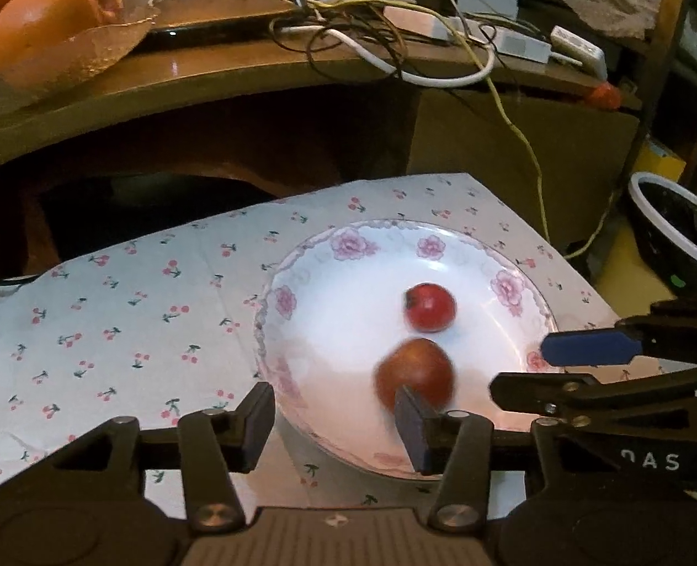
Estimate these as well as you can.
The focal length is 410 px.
distance camera pixel <271, 242>
In centimeters, please. 30.9 cm
Depth order question: does pixel <18, 379> come after pixel <155, 154> going away from the camera? no
What's the z-distance of pixel <37, 353> from the camera? In centimeters, please. 21.6 cm
How much distance separates the camera from pixel <202, 273>? In centimeters, please. 28.1 cm
How far apart, point to point, are pixel <613, 438> and pixel <271, 242>? In centimeters, please. 26.4 cm
what depth is pixel <43, 70> at
In centimeters, please. 16.6 cm
Please estimate how far pixel <155, 154> lies from pixel <18, 379>. In centimeters, please. 21.9 cm
